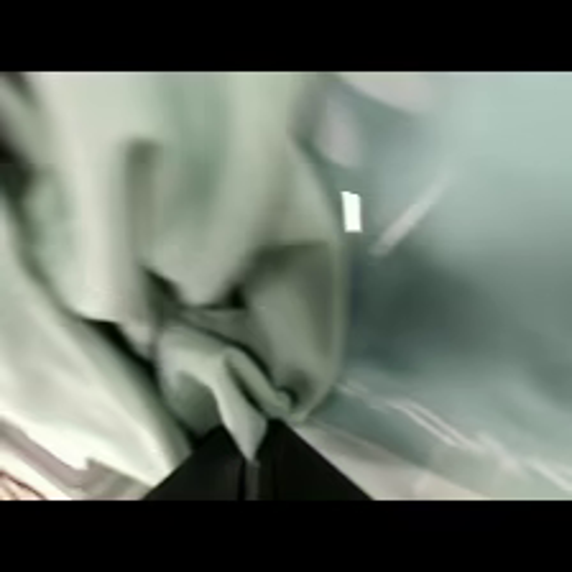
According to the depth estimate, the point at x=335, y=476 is 142 millimetres from the camera.
